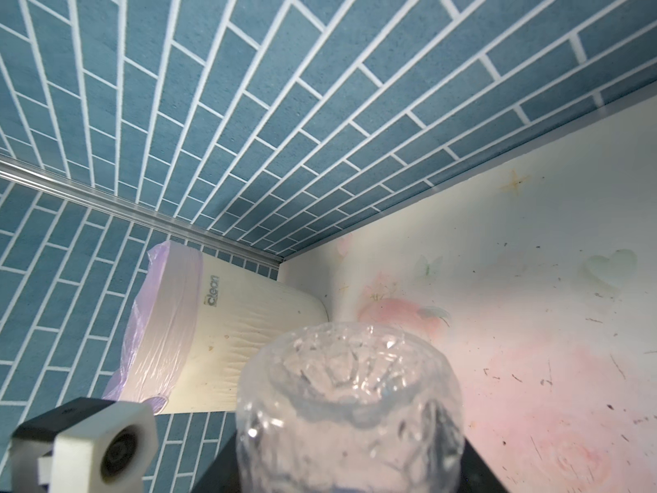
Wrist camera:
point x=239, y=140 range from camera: 45 cm
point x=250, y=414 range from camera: 7 cm
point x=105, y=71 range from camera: 37 cm
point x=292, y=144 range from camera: 44 cm
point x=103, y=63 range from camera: 36 cm
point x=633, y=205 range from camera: 24 cm
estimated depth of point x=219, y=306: 42 cm
